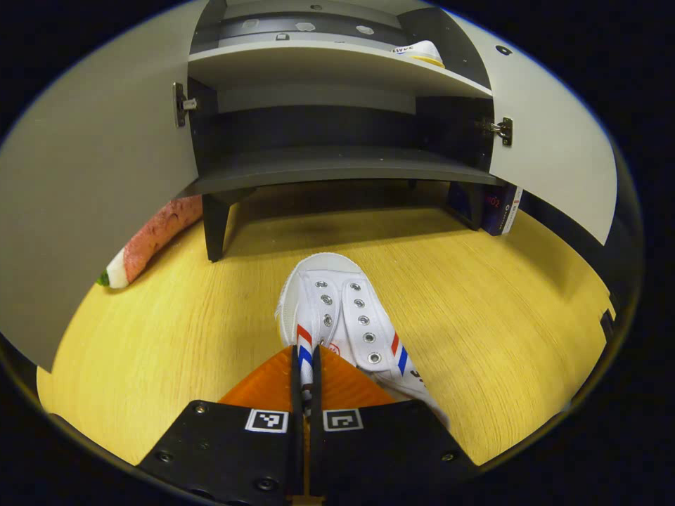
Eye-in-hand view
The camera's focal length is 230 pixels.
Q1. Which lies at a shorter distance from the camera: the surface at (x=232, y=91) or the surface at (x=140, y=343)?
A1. The surface at (x=140, y=343) is nearer.

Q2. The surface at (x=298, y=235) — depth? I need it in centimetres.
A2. 33.6 cm, roughly.

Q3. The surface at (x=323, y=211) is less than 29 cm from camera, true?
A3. nope

